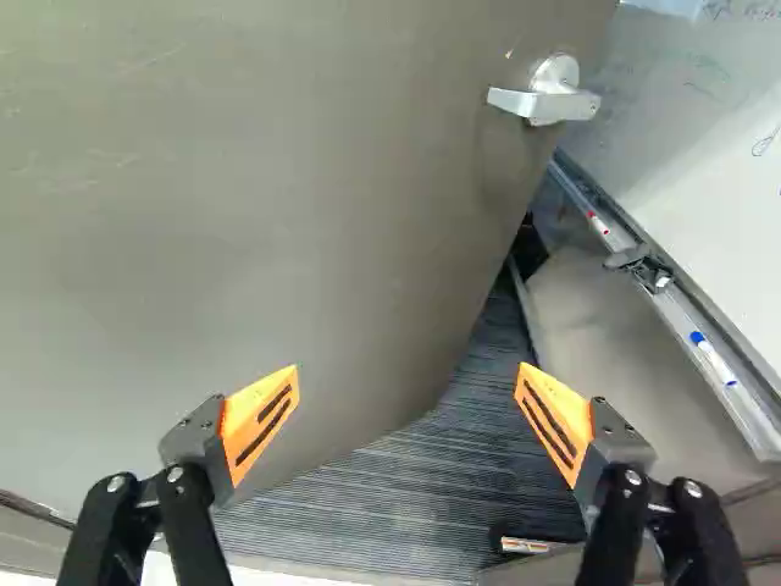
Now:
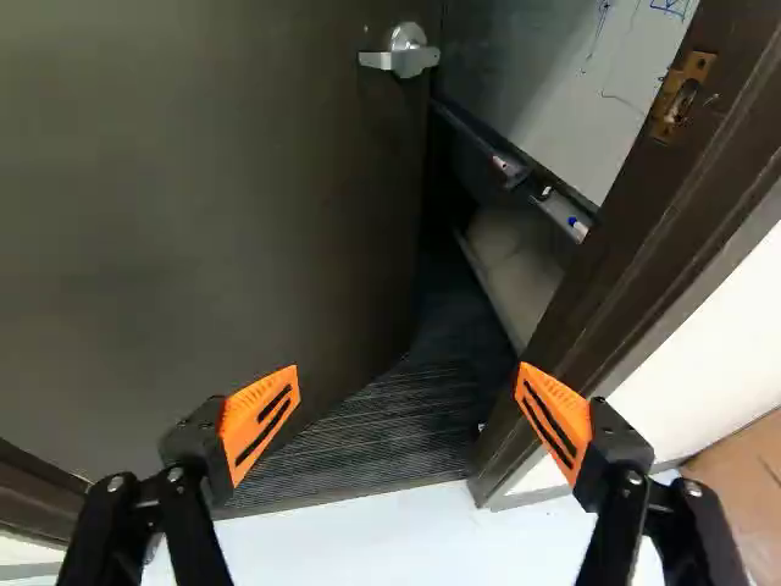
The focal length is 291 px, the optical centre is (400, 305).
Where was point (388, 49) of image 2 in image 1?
[529, 88]
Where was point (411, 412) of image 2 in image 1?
[424, 487]
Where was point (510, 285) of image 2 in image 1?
[570, 360]
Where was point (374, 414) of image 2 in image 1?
[381, 477]
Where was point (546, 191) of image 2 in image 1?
[661, 282]
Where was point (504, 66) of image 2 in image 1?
[632, 116]
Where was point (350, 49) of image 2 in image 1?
[482, 80]
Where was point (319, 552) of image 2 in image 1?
out of view
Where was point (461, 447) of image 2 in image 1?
[475, 553]
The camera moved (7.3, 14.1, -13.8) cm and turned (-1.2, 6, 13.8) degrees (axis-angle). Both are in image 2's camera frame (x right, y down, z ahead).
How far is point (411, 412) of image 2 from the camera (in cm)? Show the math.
Same point in image 1: (424, 487)
Lens distortion: small
With the camera's turn undone = (424, 487) rotated by (1.2, -6, -13.8) degrees = (435, 470)
Disparity in y = 470 − 412 = 58 px
Pixels from centre = 470 − 305 = 165 px
Depth = (focal length × move down − pixels from centre × move ahead) ÷ disparity = (291 × 14.1 − 165 × (-13.8)) ÷ 58 = (4103.1 − (-2277)) ÷ 58 = 6380.1 ÷ 58 = 110.0 cm
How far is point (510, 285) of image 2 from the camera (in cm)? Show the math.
Same point in image 1: (570, 360)
Lens distortion: small
With the camera's turn undone = (570, 360) rotated by (1.2, -6, -13.8) degrees = (538, 315)
Disparity in y = 315 − 285 = 30 px
Pixels from centre = 315 − 305 = 10 px
Depth = (focal length × move down − pixels from centre × move ahead) ÷ disparity = (291 × 14.1 − 10 × (-13.8)) ÷ 30 = (4103.1 − (-138)) ÷ 30 = 4241.1 ÷ 30 = 141.4 cm
